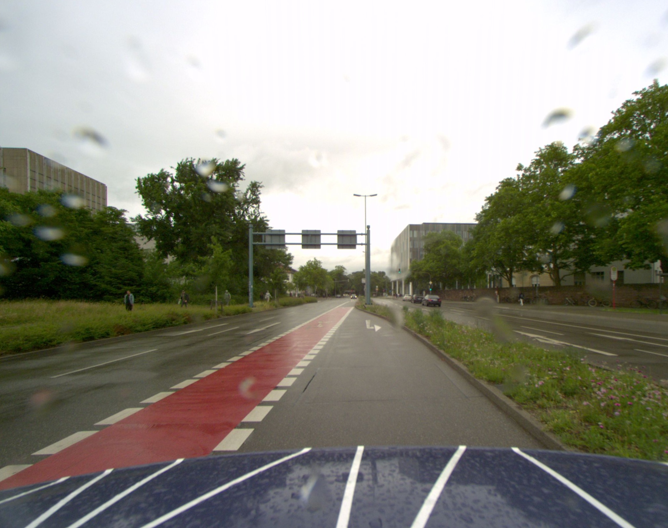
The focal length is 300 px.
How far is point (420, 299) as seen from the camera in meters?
46.5

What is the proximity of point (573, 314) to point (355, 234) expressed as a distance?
1849cm

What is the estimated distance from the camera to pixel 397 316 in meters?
17.5

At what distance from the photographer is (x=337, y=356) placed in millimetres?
7949

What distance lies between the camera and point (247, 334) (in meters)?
13.3

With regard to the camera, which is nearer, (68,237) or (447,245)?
(68,237)

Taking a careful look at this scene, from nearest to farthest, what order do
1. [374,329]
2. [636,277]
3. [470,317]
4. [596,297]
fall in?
[374,329]
[470,317]
[596,297]
[636,277]

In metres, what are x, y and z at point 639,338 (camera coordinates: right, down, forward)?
(11.83, 2.85, 10.34)

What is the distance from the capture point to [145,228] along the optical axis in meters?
34.7

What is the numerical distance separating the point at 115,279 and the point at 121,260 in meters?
1.69

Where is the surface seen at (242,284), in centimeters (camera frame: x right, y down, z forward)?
(-1184, 280, 4106)

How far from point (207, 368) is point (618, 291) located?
3502 centimetres

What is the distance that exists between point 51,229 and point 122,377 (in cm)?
3404

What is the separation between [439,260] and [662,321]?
163 feet

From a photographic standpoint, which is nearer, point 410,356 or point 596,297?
point 410,356

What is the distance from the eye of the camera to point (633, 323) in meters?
15.3

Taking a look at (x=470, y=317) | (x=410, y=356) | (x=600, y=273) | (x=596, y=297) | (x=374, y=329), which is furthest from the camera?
(x=600, y=273)

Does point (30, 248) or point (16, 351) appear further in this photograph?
point (30, 248)

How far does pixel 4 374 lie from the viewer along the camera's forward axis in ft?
25.1

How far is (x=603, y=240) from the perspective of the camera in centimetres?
2437

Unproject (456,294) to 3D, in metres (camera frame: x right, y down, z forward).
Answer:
(23.83, 5.77, 55.79)

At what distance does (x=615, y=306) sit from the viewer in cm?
2590

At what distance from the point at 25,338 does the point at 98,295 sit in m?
22.8
